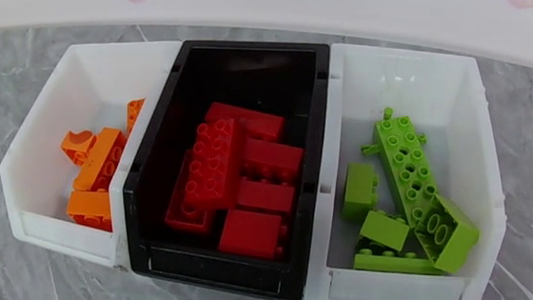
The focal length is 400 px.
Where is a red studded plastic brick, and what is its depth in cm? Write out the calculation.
Location: (266, 127)
Endpoints: (207, 113), (282, 131)
Apparent size = √((282 - 207)² + (131 - 113)²) = 77 px
True size ≈ 6.3 cm
Distance = focal length · true size / apparent size = 400 · 6.3 / 77 = 32.7 cm
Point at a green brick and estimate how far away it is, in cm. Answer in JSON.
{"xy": [361, 197], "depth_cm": 25.9}
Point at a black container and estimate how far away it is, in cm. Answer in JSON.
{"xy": [273, 78], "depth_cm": 32.0}
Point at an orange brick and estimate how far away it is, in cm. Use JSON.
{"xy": [96, 172], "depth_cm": 32.2}
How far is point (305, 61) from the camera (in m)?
0.295
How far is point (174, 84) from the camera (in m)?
0.298
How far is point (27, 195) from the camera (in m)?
0.313
